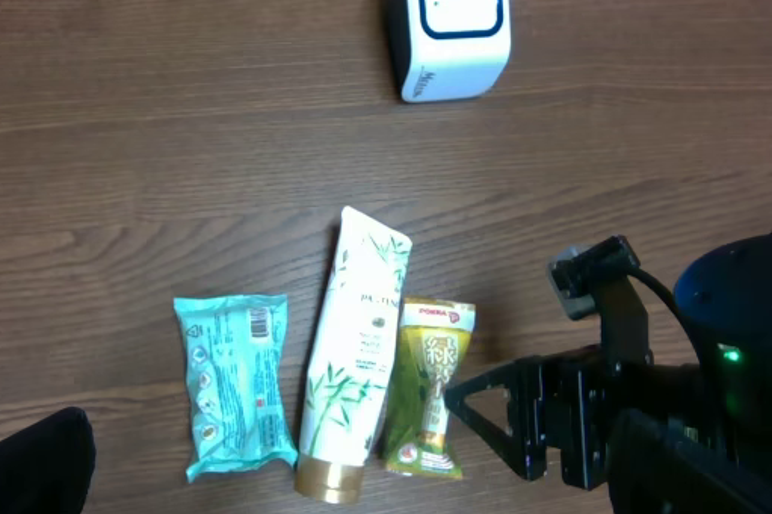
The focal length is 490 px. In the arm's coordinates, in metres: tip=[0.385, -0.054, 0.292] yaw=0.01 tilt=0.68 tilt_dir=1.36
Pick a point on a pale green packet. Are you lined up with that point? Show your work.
Pale green packet: at (234, 327)
Where the gripper would land if lowered vertically: (272, 385)
Offset right in the image ≈ -0.029 m
Offset up in the image ≈ 0.041 m
Image right, in the arm's axes = (cos(yaw), sin(yaw)) = (cos(0.01), sin(0.01)) = (1.000, 0.010)
Image up, in the arm's axes = (-sin(yaw), cos(yaw)) = (-0.010, 1.000)
Move = offset right * image right + offset up * image up = -0.029 * (1.000, 0.010) + 0.041 * (-0.010, 1.000) = (-0.029, 0.041) m
Target = tip + move = (0.385, -0.054) + (-0.029, 0.041) = (0.356, -0.013) m
Distance to move = sqrt((-0.029)^2 + 0.041^2) = 0.050 m
Lined up (within 0.02 m)? 0.050 >= 0.02, so no
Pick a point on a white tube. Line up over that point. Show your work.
White tube: at (351, 360)
Where the gripper would land if lowered vertically: (272, 385)
Offset right in the image ≈ 0.057 m
Offset up in the image ≈ 0.018 m
Image right, in the arm's axes = (cos(yaw), sin(yaw)) = (cos(0.01), sin(0.01)) = (1.000, 0.010)
Image up, in the arm's axes = (-sin(yaw), cos(yaw)) = (-0.010, 1.000)
Move = offset right * image right + offset up * image up = 0.057 * (1.000, 0.010) + 0.018 * (-0.010, 1.000) = (0.057, 0.019) m
Target = tip + move = (0.385, -0.054) + (0.057, 0.019) = (0.442, -0.035) m
Distance to move = sqrt(0.057^2 + 0.019^2) = 0.060 m
Lined up already (within 0.02 m)? 0.060 >= 0.02, so no
